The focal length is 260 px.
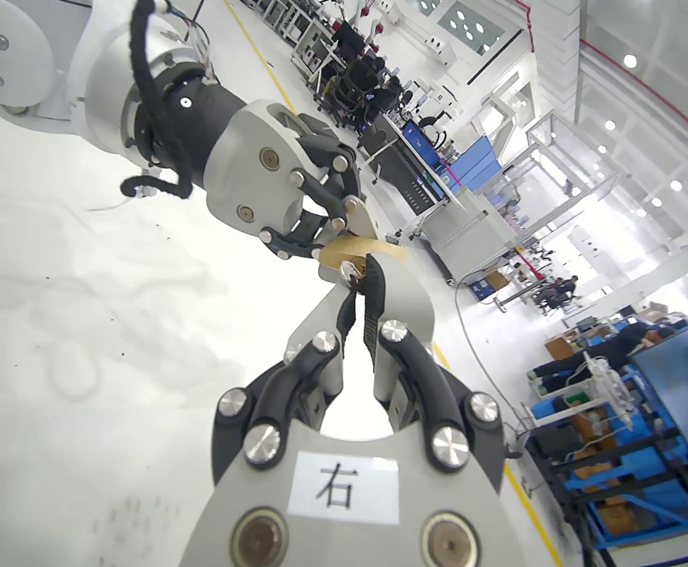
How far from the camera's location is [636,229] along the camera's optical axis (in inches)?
181.66

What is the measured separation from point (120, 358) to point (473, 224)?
3.340 metres

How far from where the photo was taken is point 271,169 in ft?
0.436

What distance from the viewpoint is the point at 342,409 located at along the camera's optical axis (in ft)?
1.134

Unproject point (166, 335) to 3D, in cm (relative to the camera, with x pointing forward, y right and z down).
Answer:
(26.0, -19.4, 7.1)

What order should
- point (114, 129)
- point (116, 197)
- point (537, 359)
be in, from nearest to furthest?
point (114, 129) → point (116, 197) → point (537, 359)

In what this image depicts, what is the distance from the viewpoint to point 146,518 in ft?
0.559

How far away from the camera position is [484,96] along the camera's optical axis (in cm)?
531.8

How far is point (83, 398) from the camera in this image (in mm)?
188

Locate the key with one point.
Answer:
(350, 275)

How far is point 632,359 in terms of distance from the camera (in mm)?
2525

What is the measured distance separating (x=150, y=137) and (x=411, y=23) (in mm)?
7577

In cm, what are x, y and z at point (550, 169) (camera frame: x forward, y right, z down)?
(280.1, 219.4, -108.4)

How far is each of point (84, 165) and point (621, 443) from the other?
10.768ft

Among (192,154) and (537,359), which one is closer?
(192,154)

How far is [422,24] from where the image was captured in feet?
17.479

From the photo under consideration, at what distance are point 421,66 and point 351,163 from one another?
708.0 cm

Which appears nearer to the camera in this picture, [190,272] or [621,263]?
[190,272]
